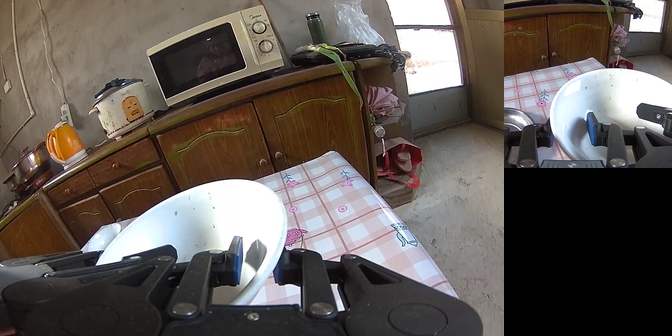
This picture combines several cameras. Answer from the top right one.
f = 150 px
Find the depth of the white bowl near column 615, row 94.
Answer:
19.2 cm
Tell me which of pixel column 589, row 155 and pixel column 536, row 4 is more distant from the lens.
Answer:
pixel column 536, row 4
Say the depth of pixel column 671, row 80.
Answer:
154.3 cm
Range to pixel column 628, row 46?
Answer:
189.6 cm
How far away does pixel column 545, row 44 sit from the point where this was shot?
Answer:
75.2 cm
